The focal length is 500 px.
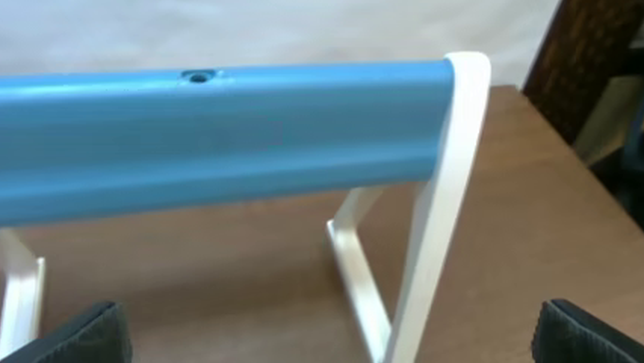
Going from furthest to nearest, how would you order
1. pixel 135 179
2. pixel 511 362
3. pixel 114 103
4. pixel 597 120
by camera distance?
pixel 597 120 > pixel 511 362 > pixel 135 179 > pixel 114 103

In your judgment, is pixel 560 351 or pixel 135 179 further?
pixel 135 179

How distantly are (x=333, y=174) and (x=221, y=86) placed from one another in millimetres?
78

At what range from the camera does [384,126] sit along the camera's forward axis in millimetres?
262

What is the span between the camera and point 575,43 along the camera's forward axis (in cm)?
74.0

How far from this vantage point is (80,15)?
18.11 inches

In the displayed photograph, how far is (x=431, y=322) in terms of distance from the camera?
46.8cm

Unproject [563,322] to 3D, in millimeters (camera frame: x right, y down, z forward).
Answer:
(45, 26, 93)

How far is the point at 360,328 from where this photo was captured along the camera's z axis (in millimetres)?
451

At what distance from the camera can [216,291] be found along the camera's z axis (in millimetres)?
457

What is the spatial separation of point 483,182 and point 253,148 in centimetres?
42.0

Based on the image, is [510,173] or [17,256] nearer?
[17,256]

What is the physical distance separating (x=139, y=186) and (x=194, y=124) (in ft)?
0.137

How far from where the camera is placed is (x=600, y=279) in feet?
1.738

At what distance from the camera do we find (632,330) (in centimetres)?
49.4

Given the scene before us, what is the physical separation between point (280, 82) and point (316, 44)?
1.173 feet

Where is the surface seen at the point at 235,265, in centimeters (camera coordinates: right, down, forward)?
(-8.2, 7.9, 47.6)

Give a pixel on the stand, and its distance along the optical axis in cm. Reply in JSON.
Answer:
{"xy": [153, 152], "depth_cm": 23.3}
